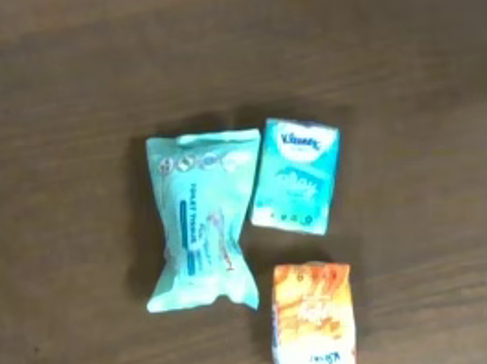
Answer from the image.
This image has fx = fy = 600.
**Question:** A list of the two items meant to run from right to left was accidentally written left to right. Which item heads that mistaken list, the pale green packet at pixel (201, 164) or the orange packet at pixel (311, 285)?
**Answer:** The pale green packet.

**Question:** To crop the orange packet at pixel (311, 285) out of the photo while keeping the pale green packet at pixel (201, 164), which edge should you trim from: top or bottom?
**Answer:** Bottom.

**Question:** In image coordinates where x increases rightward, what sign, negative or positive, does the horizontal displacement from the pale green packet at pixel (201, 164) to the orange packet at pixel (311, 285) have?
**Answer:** Positive.

